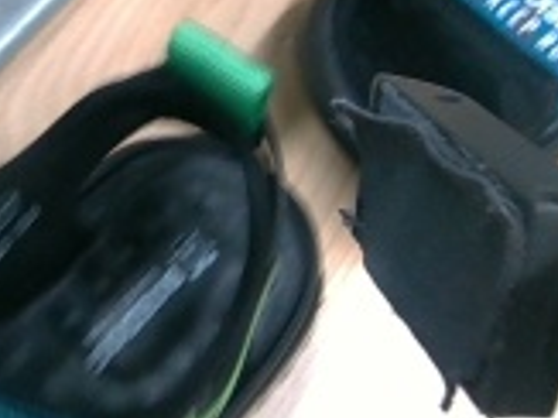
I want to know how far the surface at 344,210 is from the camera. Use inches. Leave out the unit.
8.9
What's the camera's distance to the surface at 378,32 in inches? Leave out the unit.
8.5
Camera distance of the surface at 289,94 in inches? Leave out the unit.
9.3
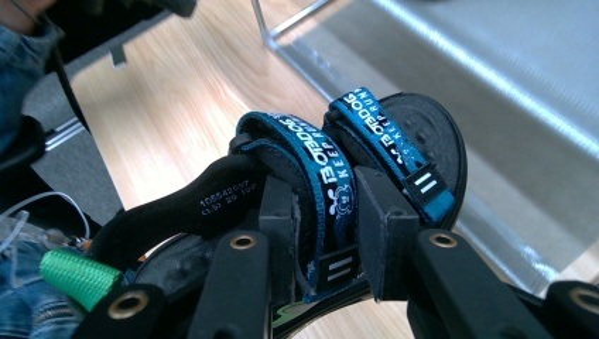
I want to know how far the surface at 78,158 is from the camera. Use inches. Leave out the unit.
49.9
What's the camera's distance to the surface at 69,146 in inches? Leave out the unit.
51.1
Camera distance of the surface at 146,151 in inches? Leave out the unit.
16.6
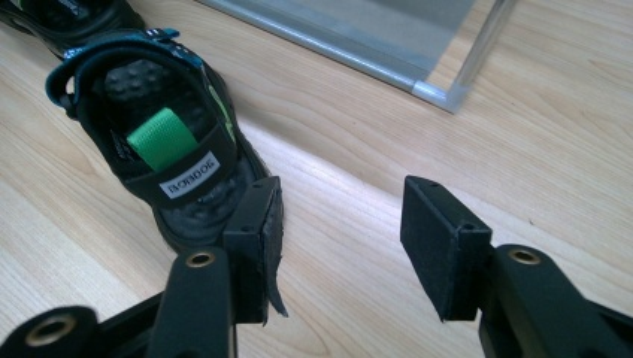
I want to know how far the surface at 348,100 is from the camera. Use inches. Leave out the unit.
9.7
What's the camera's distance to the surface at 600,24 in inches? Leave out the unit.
10.8
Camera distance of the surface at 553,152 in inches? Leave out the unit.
8.7
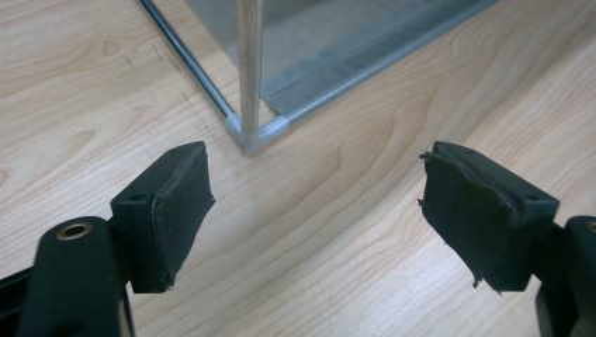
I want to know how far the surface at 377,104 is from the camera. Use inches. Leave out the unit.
9.1
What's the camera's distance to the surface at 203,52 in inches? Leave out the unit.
8.9
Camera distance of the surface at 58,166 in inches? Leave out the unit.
7.2
